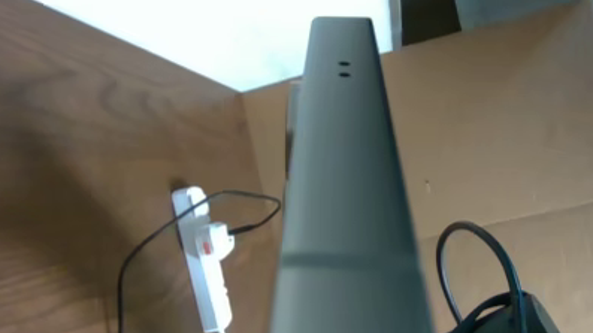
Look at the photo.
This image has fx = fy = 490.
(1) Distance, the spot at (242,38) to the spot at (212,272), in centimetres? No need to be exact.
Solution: 37 centimetres.
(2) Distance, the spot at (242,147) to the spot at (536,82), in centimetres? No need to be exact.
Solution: 62 centimetres.
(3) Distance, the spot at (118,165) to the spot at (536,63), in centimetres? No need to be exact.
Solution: 81 centimetres.
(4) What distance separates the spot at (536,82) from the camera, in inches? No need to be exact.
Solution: 37 inches.
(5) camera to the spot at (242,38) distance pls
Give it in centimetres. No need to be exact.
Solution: 78 centimetres.
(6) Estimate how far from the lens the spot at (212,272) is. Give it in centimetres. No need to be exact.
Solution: 70 centimetres.
